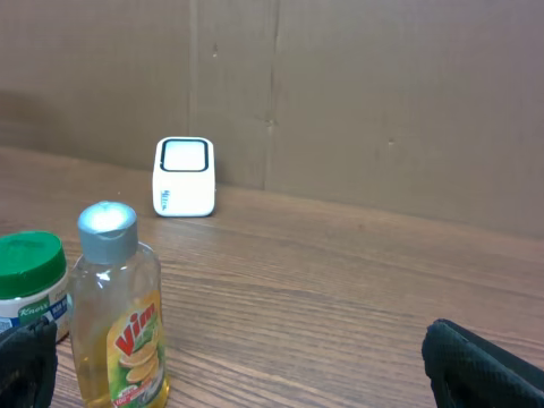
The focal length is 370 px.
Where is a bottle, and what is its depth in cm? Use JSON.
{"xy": [118, 333], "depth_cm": 21.8}
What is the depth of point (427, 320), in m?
0.376
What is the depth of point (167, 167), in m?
0.543
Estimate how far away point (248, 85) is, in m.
0.599
